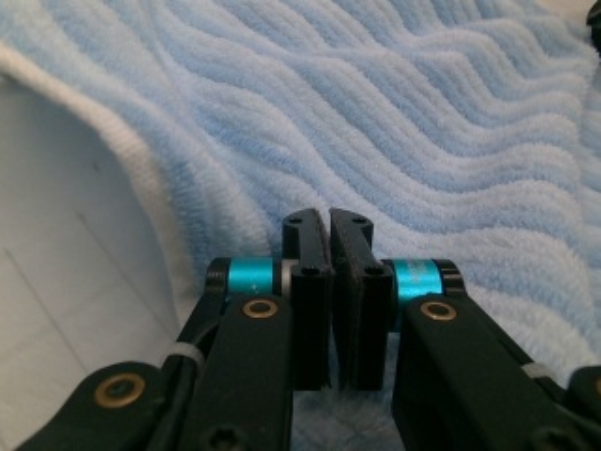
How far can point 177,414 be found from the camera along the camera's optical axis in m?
0.055

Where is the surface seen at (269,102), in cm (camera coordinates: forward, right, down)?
(12.7, -1.0, -3.8)

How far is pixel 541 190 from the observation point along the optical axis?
12.3 cm

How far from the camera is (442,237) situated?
11.3cm

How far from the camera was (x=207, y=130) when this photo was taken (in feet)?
0.377

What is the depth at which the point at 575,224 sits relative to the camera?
11.8cm

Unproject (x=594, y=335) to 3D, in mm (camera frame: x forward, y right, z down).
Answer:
(102, 72, 27)

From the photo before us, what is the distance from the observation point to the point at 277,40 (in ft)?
0.510

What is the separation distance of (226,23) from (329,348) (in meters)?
0.124

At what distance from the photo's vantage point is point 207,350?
0.228 feet

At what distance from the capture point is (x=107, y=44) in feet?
0.348

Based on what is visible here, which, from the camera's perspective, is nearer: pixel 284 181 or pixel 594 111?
pixel 284 181

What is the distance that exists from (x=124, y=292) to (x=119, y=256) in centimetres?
1.1

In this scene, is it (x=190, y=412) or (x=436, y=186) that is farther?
(x=436, y=186)

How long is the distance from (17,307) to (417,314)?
94 mm

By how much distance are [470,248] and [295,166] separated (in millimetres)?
52
